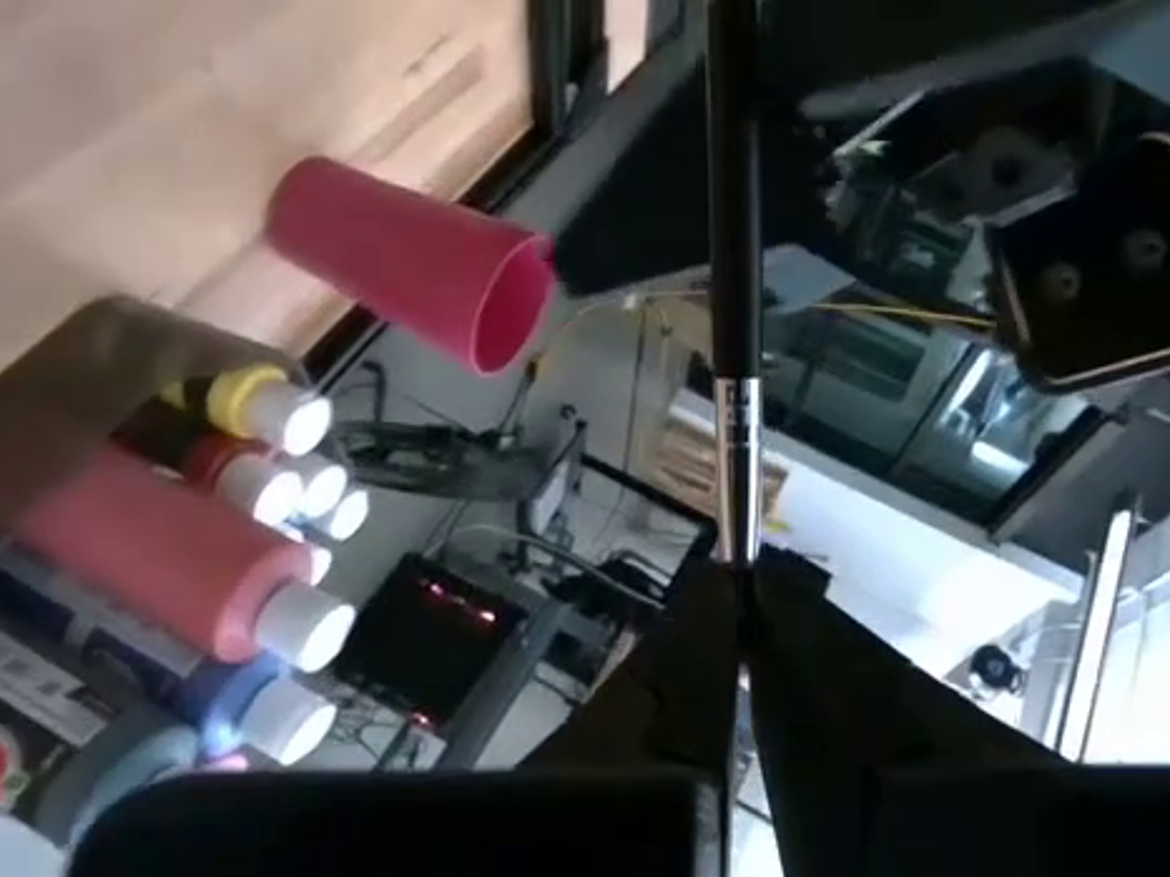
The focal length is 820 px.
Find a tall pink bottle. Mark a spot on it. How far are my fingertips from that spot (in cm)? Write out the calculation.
Where the fingertips would meet: at (751, 595), depth ≈ 10.9 cm
Tall pink bottle: at (156, 541), depth ≈ 29.0 cm
Forward = object depth − fingertip depth = 29.0 − 10.9 = 18.1 cm
Right of the fingertips ≈ -19.6 cm
Down from the fingertips ≈ 1.2 cm
Straight-line distance = √(forward² + right² + down²) = √(18.1² + (-19.6)² + 1.2²) = 26.7 cm
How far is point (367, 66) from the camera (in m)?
0.428
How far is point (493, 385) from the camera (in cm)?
302.4
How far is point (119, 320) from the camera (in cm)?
33.6
